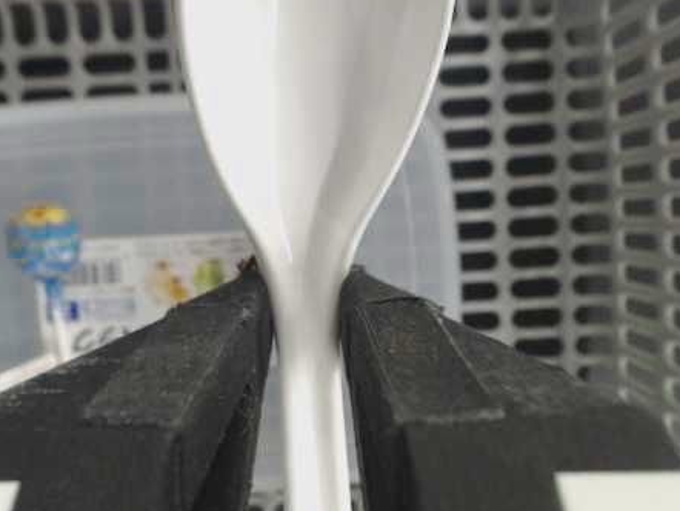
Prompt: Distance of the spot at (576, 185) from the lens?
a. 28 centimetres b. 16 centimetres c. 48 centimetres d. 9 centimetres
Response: c.

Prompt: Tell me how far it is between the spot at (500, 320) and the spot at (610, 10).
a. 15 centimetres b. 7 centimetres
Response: a.

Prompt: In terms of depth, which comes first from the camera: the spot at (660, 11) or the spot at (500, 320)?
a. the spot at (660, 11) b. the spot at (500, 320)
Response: a.

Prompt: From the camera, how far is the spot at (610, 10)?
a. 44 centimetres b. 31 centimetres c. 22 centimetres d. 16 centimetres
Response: a.

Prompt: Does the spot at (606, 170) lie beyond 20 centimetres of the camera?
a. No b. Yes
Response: b.

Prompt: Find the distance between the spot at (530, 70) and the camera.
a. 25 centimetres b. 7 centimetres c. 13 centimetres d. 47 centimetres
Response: d.

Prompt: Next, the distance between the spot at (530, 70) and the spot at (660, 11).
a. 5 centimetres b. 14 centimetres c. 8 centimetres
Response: c.

